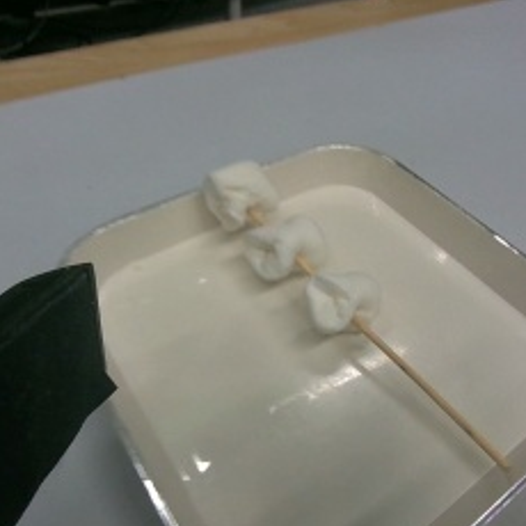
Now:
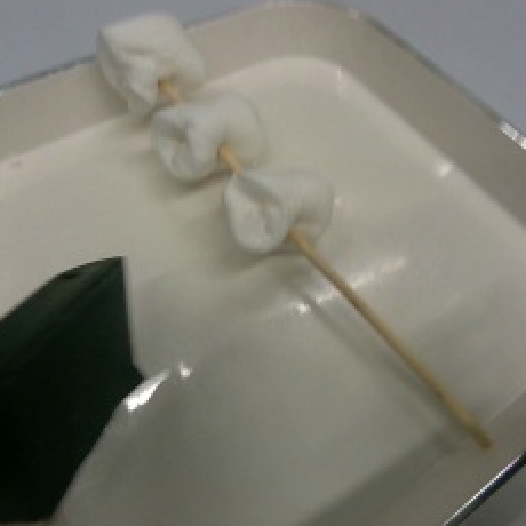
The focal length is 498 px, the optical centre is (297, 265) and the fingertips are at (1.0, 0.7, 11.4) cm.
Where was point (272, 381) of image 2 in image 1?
[342, 425]
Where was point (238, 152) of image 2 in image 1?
[309, 259]
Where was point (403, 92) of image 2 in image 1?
[422, 214]
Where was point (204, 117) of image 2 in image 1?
[288, 235]
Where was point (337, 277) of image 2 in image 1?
[387, 349]
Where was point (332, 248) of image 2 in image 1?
[381, 329]
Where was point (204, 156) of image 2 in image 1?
[287, 263]
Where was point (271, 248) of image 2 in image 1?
[341, 328]
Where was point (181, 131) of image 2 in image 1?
[270, 245]
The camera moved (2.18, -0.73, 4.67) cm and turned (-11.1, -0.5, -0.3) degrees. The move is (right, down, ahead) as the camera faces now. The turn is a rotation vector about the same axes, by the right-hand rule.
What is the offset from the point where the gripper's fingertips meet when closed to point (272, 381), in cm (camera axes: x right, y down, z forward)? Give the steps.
In image 1: (342, 425)
Lens distortion: small
Without the rotation = (342, 425) rotated by (11.1, 0.5, 0.3) degrees = (344, 324)
Shift in x = 344 − 272 = 72 px
Pixels from centre = 344 − 297 = 47 px
Depth = (focal length × move right − pixels from centre × move ahead) / shift = (498 × 2.18 − 47 × 4.67) / 72 = (1085.64 − 219.49) / 72 = 866.15 / 72 = 12.0 cm
Right of the camera = (x − centre x) × depth / focal length = (272 − 297) × 12.0 / 498 = -0.6 cm
Down from the camera = (y − centre y) × depth / focal length = (381 − 265) × 12.0 / 498 = 2.8 cm
Offset = (right, down, depth) − fingertips = (-0.6, 2.8, 12.0) − (1.0, 0.7, 11.4) = (-1.6, 2.1, 0.6) cm
Between the fingers? no
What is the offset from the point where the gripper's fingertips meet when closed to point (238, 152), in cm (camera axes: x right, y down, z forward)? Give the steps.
In image 1: (309, 259)
Lens distortion: small
Without the rotation = (309, 259) rotated by (11.1, 0.5, 0.3) degrees = (314, 161)
Shift in x = 314 − 238 = 76 px
Pixels from centre = 314 − 297 = 17 px
Depth = (focal length × move right − pixels from centre × move ahead) / shift = (498 × 2.18 − 17 × 4.67) / 76 = (1085.64 − 79.39) / 76 = 1006.25 / 76 = 13.2 cm
Right of the camera = (x − centre x) × depth / focal length = (238 − 297) × 13.2 / 498 = -1.6 cm
Down from the camera = (y − centre y) × depth / focal length = (152 − 265) × 13.2 / 498 = -3.0 cm
Offset = (right, down, depth) − fingertips = (-1.6, -3.0, 13.2) − (1.0, 0.7, 11.4) = (-2.6, -3.7, 1.8) cm
Between the fingers? no
